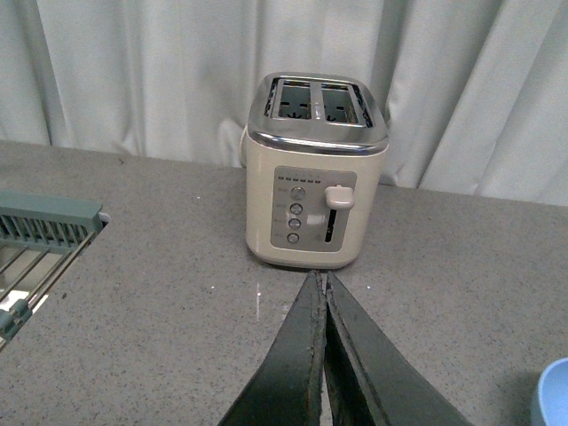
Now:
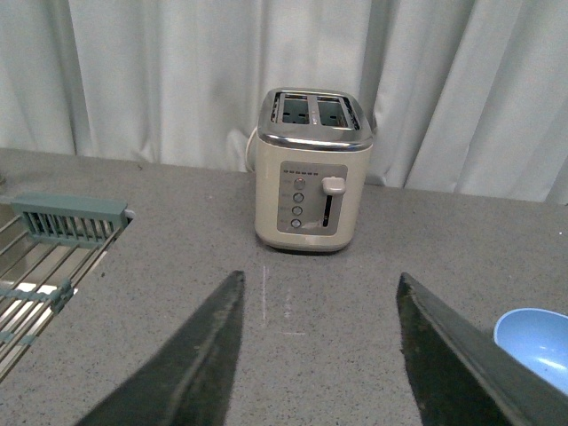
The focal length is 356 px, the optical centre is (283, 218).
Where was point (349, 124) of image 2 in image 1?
[359, 119]
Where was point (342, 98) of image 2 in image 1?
[351, 85]
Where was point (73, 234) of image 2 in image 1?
[42, 238]
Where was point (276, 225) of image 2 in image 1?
[270, 240]
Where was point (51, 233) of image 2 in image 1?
[17, 236]
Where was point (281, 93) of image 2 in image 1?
[280, 79]
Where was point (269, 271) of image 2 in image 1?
[261, 292]
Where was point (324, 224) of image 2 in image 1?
[326, 240]
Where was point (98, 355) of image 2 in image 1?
[45, 407]
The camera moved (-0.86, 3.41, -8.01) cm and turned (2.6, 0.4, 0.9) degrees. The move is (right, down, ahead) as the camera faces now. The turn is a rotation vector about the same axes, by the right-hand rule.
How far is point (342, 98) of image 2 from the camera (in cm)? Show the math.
Match in image 1: (351, 85)
Lens distortion: small
Without the rotation = (351, 85) rotated by (-2.6, -0.4, -0.9) degrees = (345, 102)
Disparity in y = 102 - 98 = 4 px, too small to triangulate
Depth by eye ~ 58.2 cm
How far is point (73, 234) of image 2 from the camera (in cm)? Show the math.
Match in image 1: (42, 238)
Lens distortion: small
Without the rotation = (42, 238) rotated by (-2.6, -0.4, -0.9) degrees = (38, 258)
Disparity in x = 38 - 73 = -35 px
Pixels from centre = 38 - 283 = -245 px
Depth = (focal length * move right - pixels from centre * move ahead) / disparity = (356 * (-0.86) - (-245) * (-8.01)) / (-35) = (-306.16 - 1962.45) / (-35) = -2268.61 / (-35) = 64.8 cm
